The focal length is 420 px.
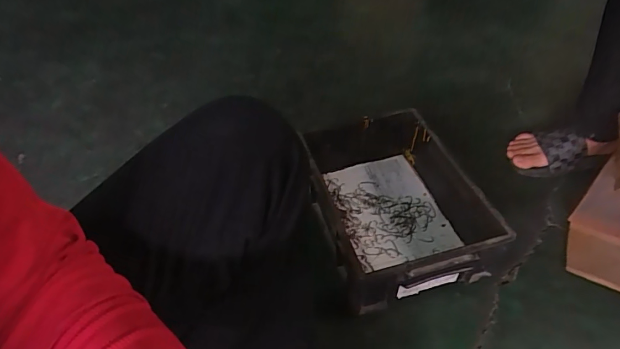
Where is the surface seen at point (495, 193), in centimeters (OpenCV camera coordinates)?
(39.0, 4.0, 87.4)

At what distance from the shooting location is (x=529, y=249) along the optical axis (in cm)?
74.0

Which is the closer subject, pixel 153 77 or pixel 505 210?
pixel 505 210

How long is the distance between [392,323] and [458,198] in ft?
0.788

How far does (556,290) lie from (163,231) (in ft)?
2.154

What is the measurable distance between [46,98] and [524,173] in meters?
1.134

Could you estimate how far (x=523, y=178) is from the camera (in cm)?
88.3

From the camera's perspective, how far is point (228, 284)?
33.4 centimetres

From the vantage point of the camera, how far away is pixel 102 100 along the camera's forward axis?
998 mm

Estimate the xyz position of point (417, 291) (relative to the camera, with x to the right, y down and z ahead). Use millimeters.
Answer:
(169, 184, 653)

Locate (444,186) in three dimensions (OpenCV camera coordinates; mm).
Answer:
(246, 23, 760)

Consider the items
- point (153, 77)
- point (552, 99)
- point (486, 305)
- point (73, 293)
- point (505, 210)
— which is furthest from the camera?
point (153, 77)

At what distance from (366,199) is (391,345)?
27.8 cm

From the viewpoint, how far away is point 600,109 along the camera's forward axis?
2.549 feet

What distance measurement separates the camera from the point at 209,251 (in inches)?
12.20

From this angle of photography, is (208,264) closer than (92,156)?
Yes

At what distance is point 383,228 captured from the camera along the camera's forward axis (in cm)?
76.3

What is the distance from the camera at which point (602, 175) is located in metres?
0.680

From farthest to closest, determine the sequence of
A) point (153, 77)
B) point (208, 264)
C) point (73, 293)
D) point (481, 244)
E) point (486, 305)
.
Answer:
point (153, 77) → point (486, 305) → point (481, 244) → point (208, 264) → point (73, 293)

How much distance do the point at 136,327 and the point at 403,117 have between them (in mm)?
676

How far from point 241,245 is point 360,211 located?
0.493 meters

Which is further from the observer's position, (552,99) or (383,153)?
(552,99)

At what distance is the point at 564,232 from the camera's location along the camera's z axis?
77.3 cm
